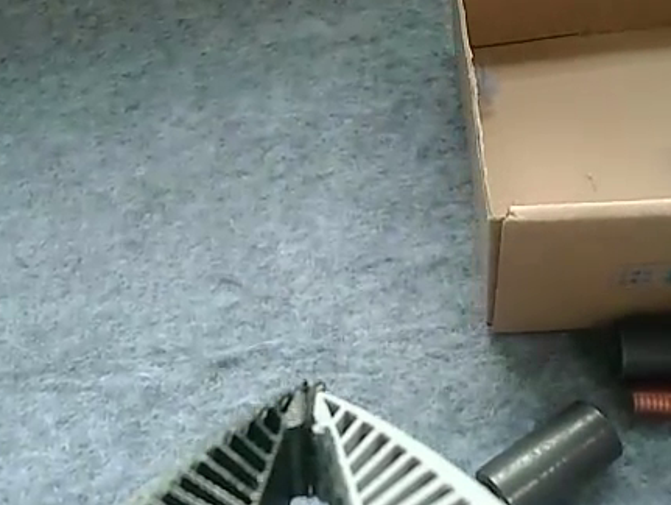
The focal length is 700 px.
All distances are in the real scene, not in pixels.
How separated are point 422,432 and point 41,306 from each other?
0.484 ft

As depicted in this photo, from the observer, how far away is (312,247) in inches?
9.91

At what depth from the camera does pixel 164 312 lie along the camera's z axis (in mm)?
244

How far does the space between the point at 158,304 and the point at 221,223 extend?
40mm

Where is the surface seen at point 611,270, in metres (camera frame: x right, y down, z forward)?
(0.072, 0.005, 0.182)

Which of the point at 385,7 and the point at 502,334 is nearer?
the point at 502,334

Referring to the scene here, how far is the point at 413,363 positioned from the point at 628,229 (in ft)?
0.248

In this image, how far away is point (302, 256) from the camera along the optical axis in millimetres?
250

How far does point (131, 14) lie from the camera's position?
378mm

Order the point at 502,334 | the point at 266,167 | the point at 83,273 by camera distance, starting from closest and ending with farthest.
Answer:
the point at 502,334
the point at 83,273
the point at 266,167

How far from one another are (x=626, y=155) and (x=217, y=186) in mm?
154

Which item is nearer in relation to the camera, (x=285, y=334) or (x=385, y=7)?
(x=285, y=334)

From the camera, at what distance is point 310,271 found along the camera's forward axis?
0.245 m

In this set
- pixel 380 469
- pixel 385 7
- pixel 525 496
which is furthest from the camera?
pixel 385 7

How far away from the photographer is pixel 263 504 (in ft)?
0.332

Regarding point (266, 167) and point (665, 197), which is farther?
point (266, 167)

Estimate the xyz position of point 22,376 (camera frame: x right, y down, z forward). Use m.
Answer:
(-0.105, 0.042, 0.237)

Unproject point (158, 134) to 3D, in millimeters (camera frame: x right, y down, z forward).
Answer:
(-77, -51, 309)

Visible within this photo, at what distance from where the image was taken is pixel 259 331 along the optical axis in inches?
9.14

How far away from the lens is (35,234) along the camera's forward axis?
0.282 meters

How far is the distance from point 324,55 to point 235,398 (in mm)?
175

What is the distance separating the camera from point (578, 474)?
17.2cm

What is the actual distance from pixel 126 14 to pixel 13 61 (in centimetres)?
6.2
